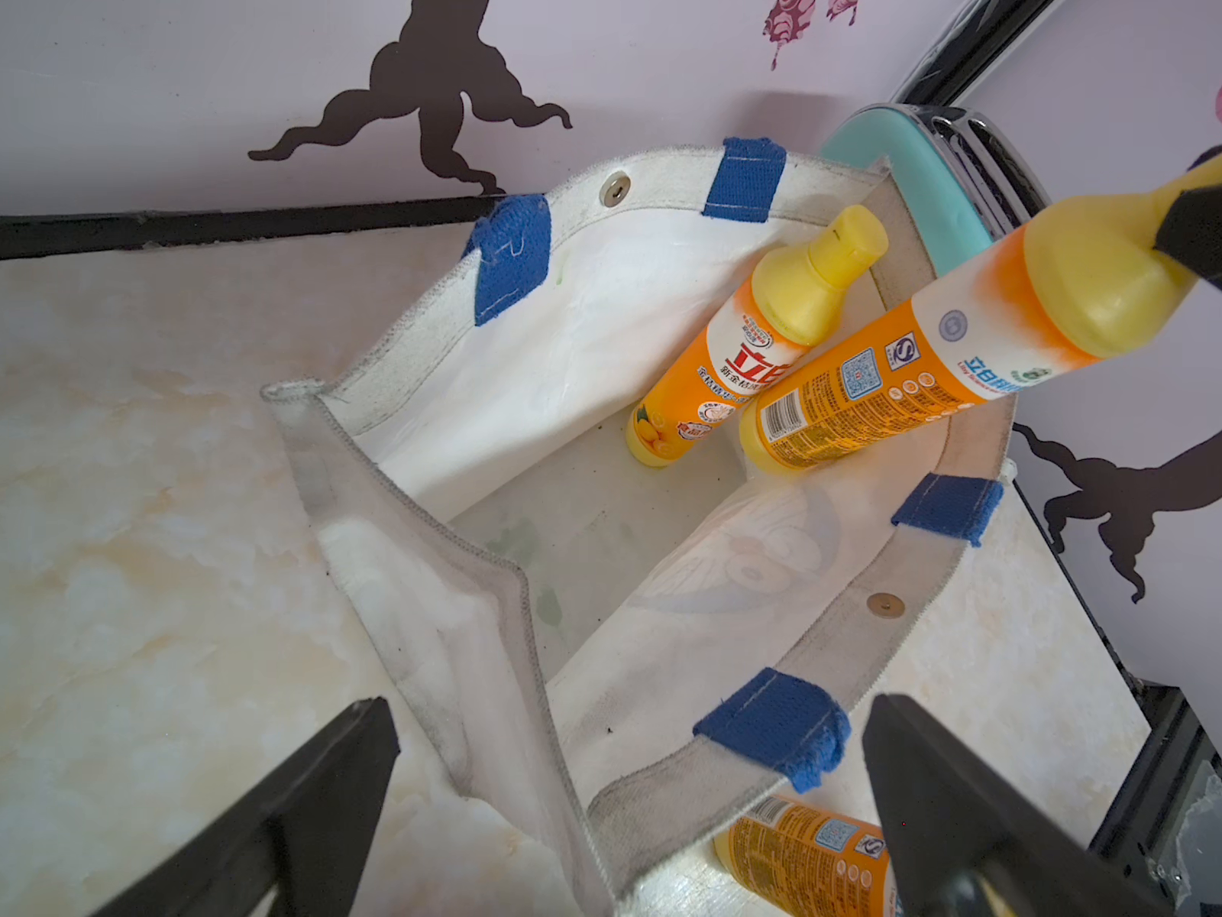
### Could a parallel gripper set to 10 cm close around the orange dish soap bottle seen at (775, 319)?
Yep

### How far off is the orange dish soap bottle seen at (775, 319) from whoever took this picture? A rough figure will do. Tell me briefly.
I'd estimate 27 cm.

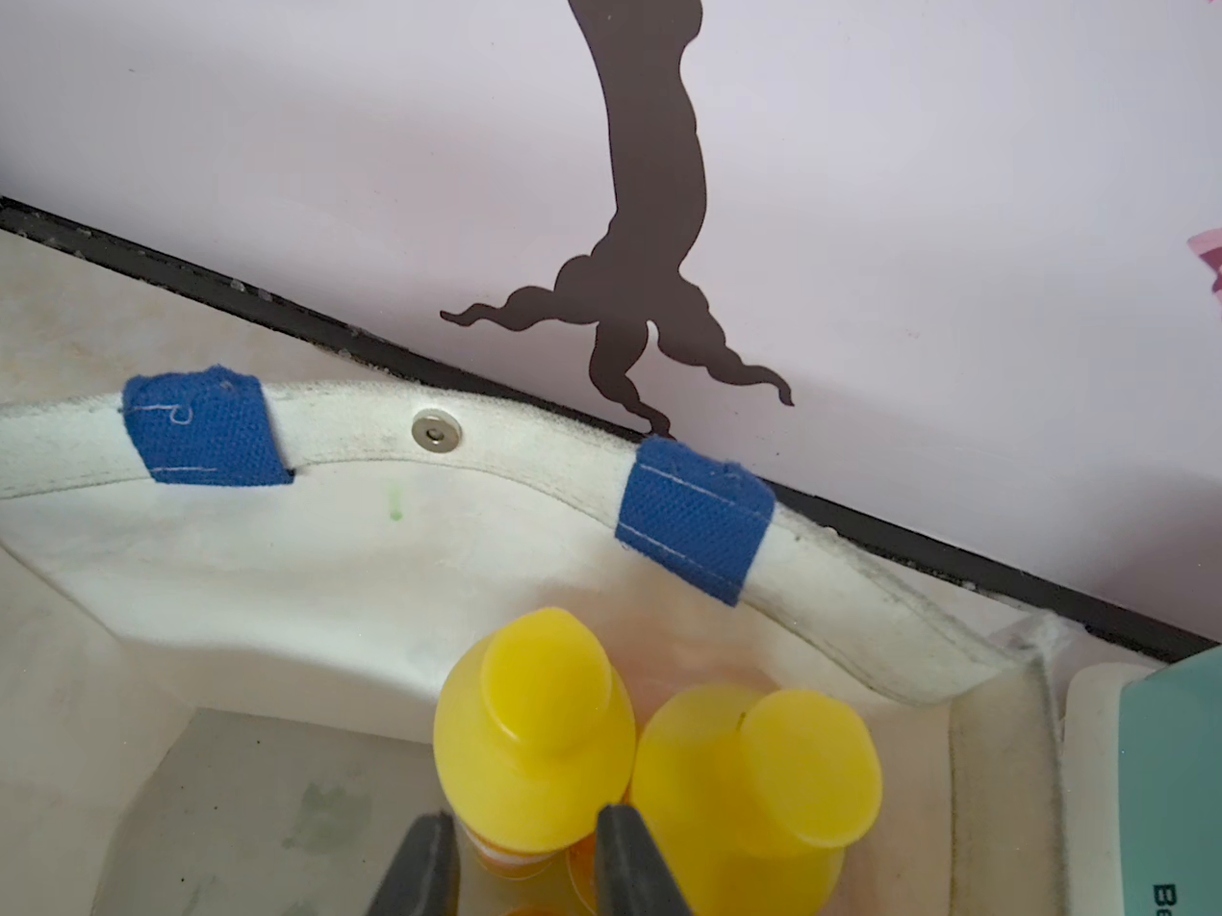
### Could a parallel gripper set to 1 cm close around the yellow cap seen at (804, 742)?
Nope

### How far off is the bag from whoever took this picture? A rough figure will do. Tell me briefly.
I'd estimate 23 cm.

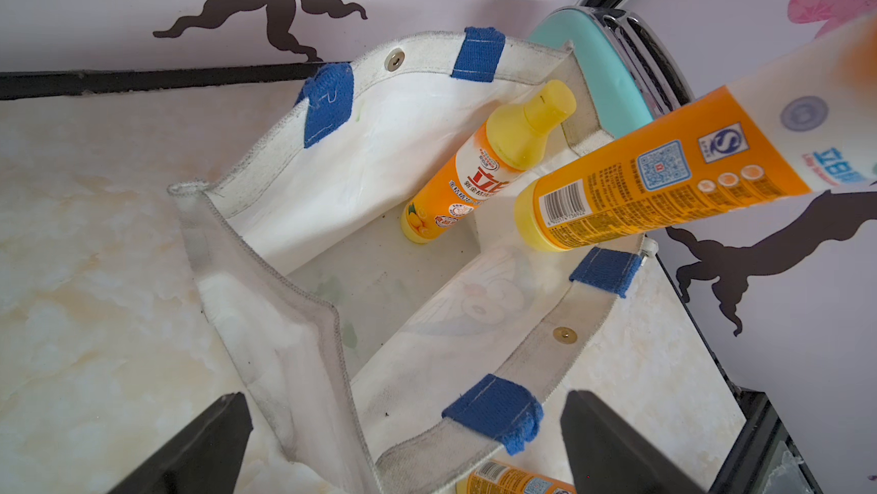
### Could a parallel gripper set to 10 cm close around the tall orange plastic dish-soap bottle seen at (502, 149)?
Yep

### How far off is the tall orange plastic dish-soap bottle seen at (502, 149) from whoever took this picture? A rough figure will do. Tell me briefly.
I'd estimate 27 cm.

